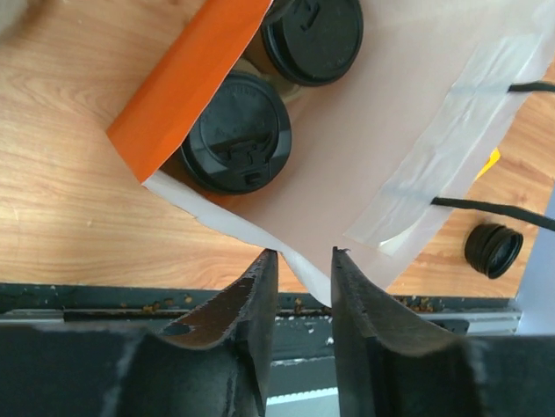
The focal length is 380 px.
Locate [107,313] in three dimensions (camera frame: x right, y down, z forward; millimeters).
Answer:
(-171, 106, 395)

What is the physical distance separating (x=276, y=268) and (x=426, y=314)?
58.6 centimetres

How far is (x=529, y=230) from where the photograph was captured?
0.734 m

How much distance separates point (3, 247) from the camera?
334 millimetres

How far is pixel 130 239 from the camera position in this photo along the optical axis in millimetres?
379

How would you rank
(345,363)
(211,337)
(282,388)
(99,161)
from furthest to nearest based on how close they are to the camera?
(282,388)
(99,161)
(345,363)
(211,337)

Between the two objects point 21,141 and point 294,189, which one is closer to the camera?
point 294,189

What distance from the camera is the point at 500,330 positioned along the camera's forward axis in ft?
2.516

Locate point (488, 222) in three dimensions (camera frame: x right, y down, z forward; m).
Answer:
(0.380, 0.024, 0.651)

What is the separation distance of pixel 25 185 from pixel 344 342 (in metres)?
0.329

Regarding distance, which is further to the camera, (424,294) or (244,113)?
(424,294)

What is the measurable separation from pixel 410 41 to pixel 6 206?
348 millimetres

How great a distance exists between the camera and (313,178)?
275 millimetres

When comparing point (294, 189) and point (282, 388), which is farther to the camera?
point (282, 388)

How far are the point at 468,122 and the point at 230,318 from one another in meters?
0.177

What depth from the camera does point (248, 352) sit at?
0.068 meters

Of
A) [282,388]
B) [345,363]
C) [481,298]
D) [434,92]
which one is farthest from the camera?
[481,298]

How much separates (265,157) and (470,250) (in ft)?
1.614

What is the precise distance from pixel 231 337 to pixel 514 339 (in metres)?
0.048

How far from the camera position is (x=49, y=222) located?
34.5 cm

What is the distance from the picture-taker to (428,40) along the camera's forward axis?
26.0 cm

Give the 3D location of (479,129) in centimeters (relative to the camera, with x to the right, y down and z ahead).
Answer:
(10.6, -4.1, 19.1)

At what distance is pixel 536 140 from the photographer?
2.171ft
